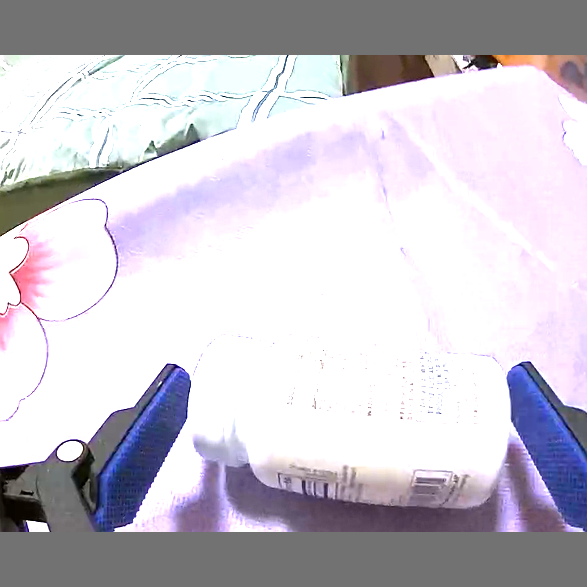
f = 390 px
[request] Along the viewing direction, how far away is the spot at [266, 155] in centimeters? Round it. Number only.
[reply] 20
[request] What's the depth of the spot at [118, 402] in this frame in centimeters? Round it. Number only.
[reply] 14
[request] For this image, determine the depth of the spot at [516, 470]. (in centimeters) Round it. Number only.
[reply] 11
